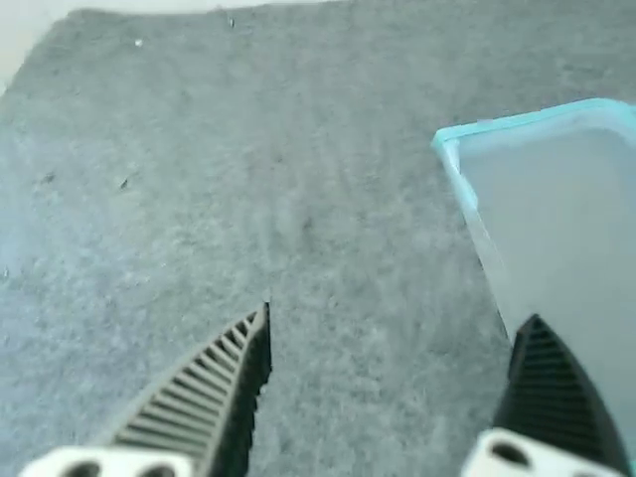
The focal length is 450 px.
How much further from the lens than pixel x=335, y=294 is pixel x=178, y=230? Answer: ~4.6 centimetres.
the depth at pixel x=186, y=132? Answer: ~36.7 centimetres.
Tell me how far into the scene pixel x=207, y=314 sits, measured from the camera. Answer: ~28.6 centimetres.
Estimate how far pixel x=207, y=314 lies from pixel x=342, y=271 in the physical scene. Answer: ~9.0 centimetres.
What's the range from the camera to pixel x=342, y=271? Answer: ~28.2 centimetres.
